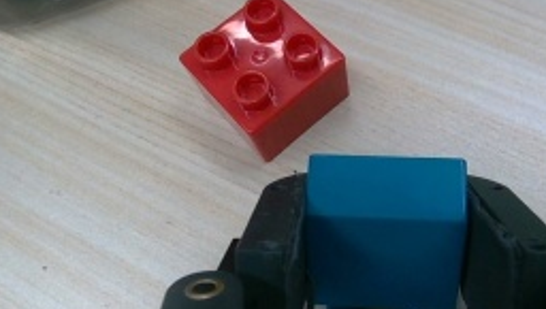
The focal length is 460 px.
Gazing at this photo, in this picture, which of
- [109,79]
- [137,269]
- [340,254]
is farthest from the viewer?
[109,79]

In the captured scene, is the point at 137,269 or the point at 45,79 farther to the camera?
the point at 45,79

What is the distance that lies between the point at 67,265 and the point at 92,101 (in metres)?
0.050

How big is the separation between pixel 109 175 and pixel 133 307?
3.9 centimetres

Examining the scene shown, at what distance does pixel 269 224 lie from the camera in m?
0.077

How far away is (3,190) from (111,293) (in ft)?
0.156

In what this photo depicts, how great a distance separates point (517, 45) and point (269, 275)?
106 millimetres

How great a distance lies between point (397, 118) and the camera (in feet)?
0.420

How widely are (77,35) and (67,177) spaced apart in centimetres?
5.0

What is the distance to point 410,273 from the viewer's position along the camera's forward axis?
0.083 m

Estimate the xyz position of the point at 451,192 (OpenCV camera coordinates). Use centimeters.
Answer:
(3.3, 0.7, 8.1)

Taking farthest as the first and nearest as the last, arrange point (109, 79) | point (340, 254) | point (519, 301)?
point (109, 79), point (340, 254), point (519, 301)

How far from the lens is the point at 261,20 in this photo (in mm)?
126

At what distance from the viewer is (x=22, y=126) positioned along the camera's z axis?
15.3cm

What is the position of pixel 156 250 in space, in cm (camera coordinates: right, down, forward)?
(-3.0, 2.6, 12.8)

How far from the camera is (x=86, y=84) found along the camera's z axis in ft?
0.505

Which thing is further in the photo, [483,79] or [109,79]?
[109,79]

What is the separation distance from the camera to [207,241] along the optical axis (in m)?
0.126

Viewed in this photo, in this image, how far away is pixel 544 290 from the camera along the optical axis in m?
0.063

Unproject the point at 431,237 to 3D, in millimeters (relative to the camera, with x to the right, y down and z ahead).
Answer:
(29, 15, 80)

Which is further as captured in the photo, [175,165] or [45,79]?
[45,79]

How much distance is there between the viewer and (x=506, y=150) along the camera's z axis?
11.8 centimetres

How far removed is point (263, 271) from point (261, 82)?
6.0cm
